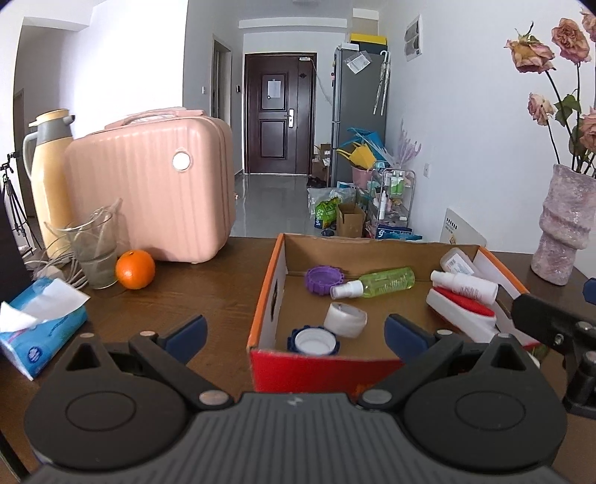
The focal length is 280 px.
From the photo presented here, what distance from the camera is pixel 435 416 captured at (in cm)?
4.9

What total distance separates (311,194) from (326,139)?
205.9cm

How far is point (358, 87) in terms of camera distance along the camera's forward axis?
2.478 meters

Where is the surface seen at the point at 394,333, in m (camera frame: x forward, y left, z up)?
(0.124, -0.047, -0.041)

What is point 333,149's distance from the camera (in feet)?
9.314

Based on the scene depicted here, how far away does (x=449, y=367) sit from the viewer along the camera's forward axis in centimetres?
7.8

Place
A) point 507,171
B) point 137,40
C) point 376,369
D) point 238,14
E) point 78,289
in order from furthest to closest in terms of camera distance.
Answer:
1. point 238,14
2. point 137,40
3. point 507,171
4. point 78,289
5. point 376,369

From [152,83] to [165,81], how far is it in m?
0.149

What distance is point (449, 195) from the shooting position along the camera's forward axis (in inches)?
52.99

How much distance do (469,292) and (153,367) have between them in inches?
13.42

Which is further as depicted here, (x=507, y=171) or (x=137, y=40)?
(x=137, y=40)

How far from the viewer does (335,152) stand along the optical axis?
9.272 ft

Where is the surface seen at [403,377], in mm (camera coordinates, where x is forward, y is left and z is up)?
(67, -30, -36)

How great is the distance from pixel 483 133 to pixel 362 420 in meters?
1.362

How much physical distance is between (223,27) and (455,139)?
10.937 feet

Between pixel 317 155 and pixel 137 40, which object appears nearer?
pixel 137 40

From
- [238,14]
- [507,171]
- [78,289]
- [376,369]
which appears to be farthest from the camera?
[238,14]

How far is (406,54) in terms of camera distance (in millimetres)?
1740

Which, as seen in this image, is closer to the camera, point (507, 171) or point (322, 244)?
point (322, 244)

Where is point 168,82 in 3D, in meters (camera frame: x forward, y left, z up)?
(2.094, 1.211, 1.569)

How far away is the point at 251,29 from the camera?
3.441 metres

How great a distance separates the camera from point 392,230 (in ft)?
6.205

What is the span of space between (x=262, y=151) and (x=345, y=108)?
2.209 m
